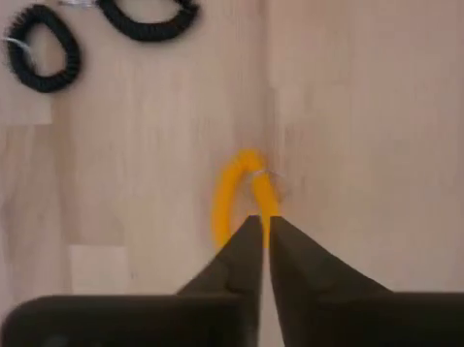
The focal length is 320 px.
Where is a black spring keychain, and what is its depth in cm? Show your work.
Position in the image: (37, 15)
Opposite edges: (17, 18), (67, 86)
Size in the image = √((67 - 17)² + (86 - 18)²) = 84 px
Real size ≈ 5.3 cm
Distance from the camera = focal length · real size / size in the image = 320 · 5.3 / 84 = 20.2 cm
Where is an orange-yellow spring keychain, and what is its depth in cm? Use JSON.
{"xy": [246, 164], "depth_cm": 17.5}
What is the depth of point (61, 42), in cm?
18.6
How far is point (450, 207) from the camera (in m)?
0.160
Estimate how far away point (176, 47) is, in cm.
17.8
